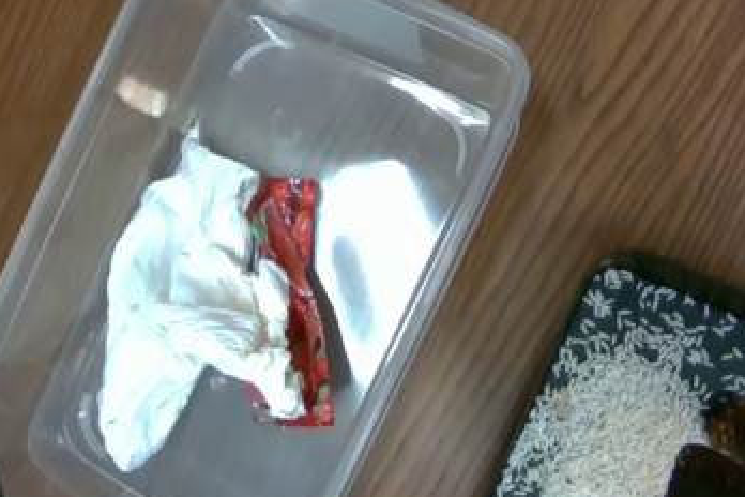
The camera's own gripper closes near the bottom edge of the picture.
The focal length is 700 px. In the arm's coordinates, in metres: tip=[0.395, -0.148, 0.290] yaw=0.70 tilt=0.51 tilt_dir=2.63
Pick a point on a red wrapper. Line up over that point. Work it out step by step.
Red wrapper: pixel (296, 296)
Spot straight below the gripper: (436, 313)
Error right in the picture ≈ -0.073 m
Error up in the picture ≈ 0.010 m
Picture right, in the arm's axes = (cos(yaw), sin(yaw)) = (cos(0.70), sin(0.70)) = (0.765, 0.644)
Picture up, in the arm's axes = (-sin(yaw), cos(yaw)) = (-0.644, 0.765)
Move = error right × picture right + error up × picture up = -0.073 × (0.765, 0.644) + 0.010 × (-0.644, 0.765) = (-0.062, -0.039) m
Target = tip + move = (0.395, -0.148) + (-0.062, -0.039) = (0.333, -0.187) m
Distance to move = √((-0.062)² + (-0.039)²) = 0.073 m
Already lined up (within 0.02 m)? 0.073 ≥ 0.02, so no
